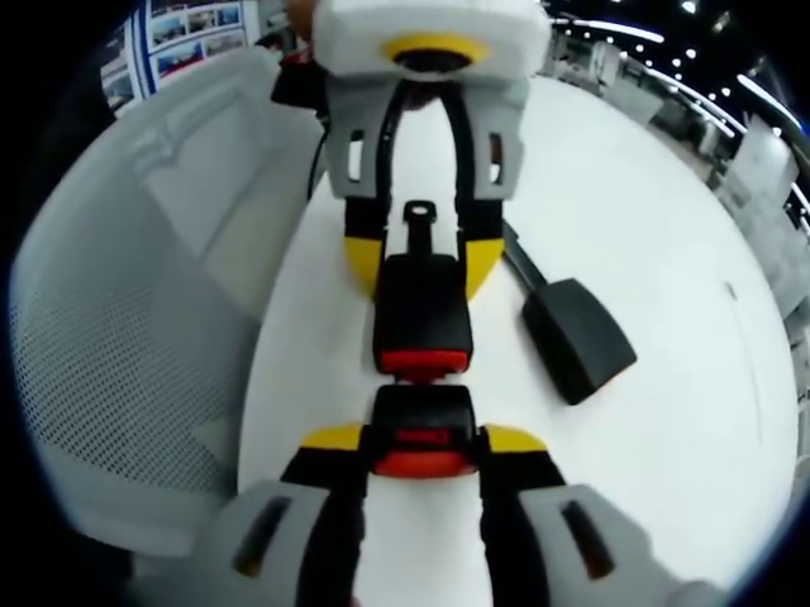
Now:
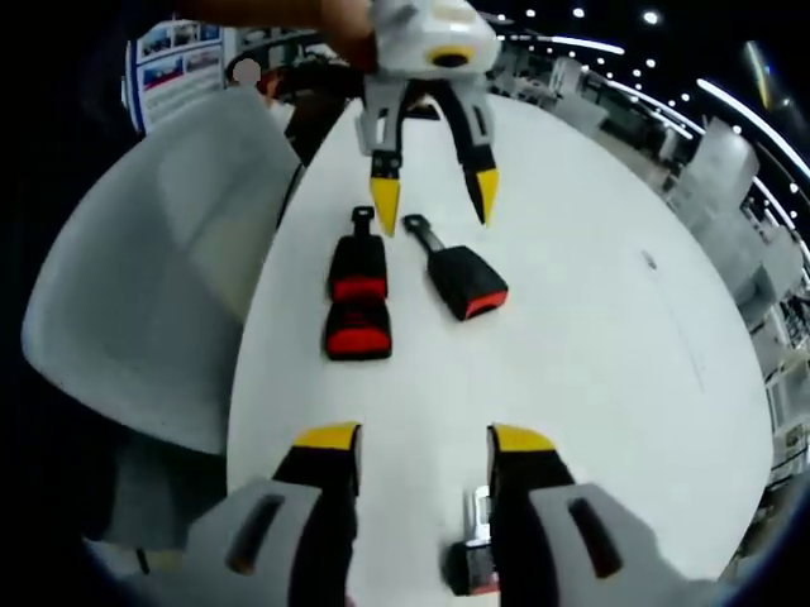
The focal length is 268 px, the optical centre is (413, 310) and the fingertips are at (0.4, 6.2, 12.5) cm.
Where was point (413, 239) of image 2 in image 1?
[502, 265]
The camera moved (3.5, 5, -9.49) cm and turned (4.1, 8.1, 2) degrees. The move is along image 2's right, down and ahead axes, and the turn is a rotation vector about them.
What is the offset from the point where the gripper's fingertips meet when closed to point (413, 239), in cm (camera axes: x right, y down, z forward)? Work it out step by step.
In image 1: (502, 265)
Lens distortion: small
With the camera's turn undone = (502, 265) rotated by (-4.1, -8.1, -2) degrees = (460, 283)
Parallax in x = 460 - 413 = 47 px
Pixels from centre = 460 - 413 = 47 px
Depth = (focal length × move right - pixels from centre × move ahead) / parallax = (268 × 3.5 - 47 × (-9.49)) / 47 = (938 - (-446.03)) / 47 = 1384.03 / 47 = 29.4 cm
Right of the camera = (x - centre x) × depth / focal length = (413 - 413) × 29.4 / 268 = 0.0 cm
Down from the camera = (y - centre y) × depth / focal length = (239 - 310) × 29.4 / 268 = -7.8 cm
From the fingertips = (right, down, depth) - fingertips = (0.0, -7.8, 29.4) - (0.4, 6.2, 12.5) = (-0.4, -14.0, 16.9) cm
Between the fingers? no
